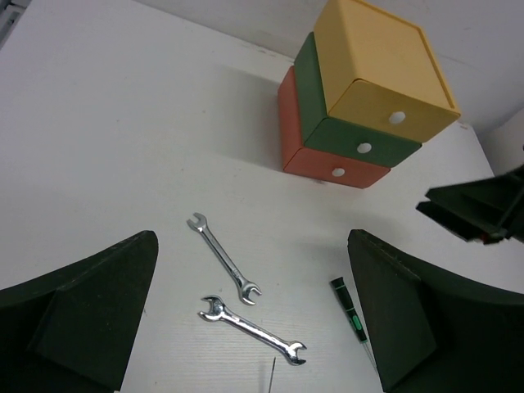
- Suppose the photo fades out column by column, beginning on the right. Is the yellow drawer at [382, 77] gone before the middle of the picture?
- yes
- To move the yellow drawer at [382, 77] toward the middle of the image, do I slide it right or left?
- left
